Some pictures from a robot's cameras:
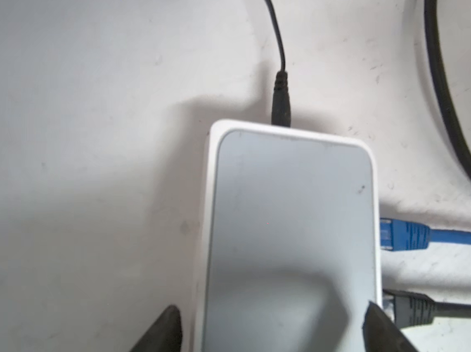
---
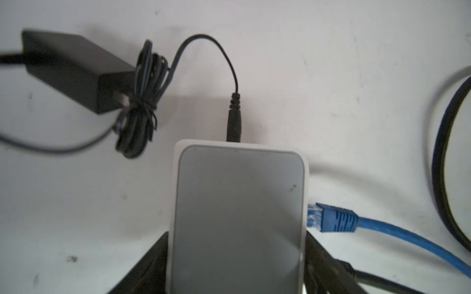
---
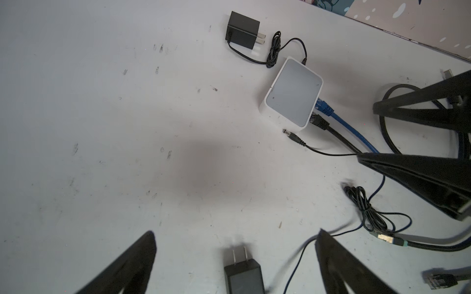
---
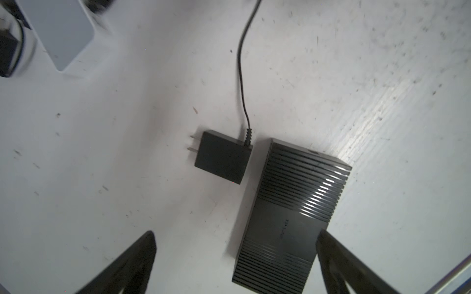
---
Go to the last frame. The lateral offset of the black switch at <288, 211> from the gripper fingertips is 5.0 cm to the right.
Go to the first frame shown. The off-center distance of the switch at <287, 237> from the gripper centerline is 0.7 cm to the right.
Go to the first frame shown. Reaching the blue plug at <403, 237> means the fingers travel 6.1 cm to the right, 0.2 cm up and 3.4 cm forward.
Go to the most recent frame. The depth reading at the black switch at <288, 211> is 15.0 cm.
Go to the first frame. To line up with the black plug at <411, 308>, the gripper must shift right.
